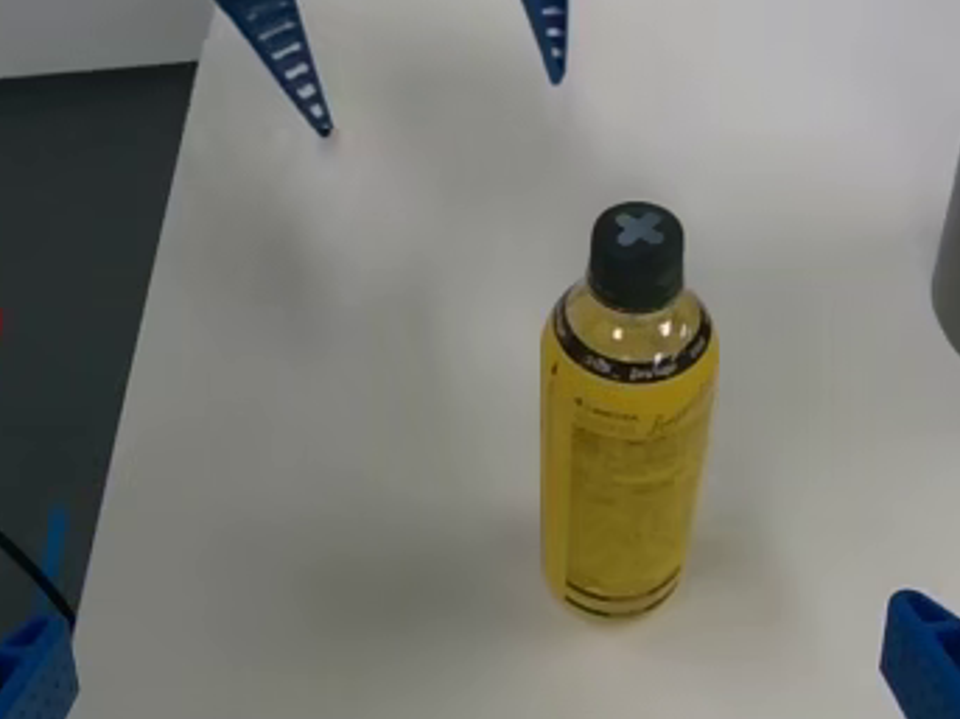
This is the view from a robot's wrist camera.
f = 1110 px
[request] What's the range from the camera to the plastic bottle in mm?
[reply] Approximately 342 mm
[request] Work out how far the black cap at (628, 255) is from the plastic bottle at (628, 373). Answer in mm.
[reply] Approximately 42 mm
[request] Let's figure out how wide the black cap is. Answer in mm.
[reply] Approximately 27 mm
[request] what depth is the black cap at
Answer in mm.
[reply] Approximately 319 mm
